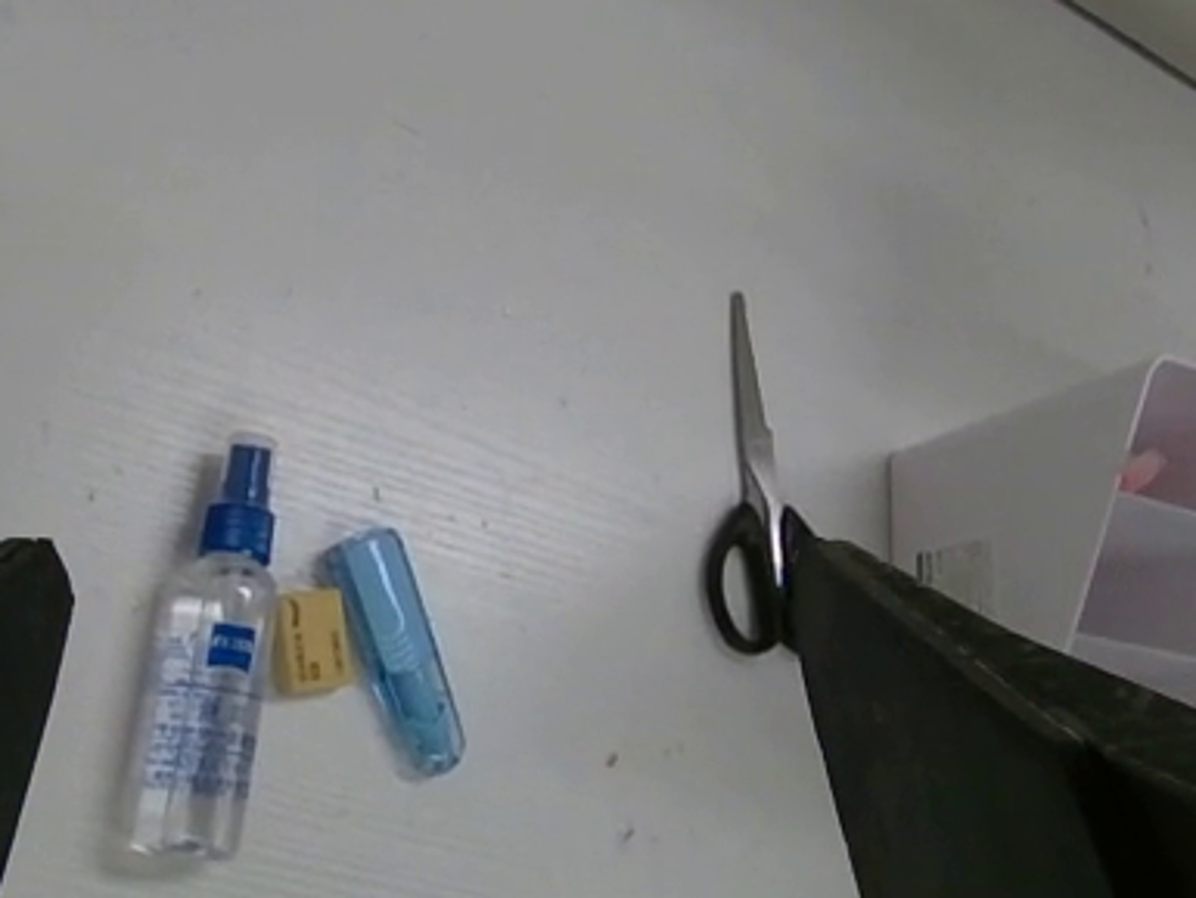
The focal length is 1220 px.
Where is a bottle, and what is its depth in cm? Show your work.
Position in the image: (212, 607)
Edges: (177, 856), (237, 437)
Size in the image = √((237 - 177)² + (856 - 437)²) = 423 px
True size ≈ 12.8 cm
Depth = focal length · true size / size in the image = 1220 · 12.8 / 423 = 36.9 cm
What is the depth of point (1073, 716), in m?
0.088
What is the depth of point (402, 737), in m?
0.407
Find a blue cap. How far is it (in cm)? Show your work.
Position in the image: (240, 514)
Edges: (235, 550), (252, 436)
Size in the image = √((252 - 235)² + (550 - 436)²) = 115 px
True size ≈ 3.8 cm
Depth = focal length · true size / size in the image = 1220 · 3.8 / 115 = 40.3 cm
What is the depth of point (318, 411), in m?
0.427
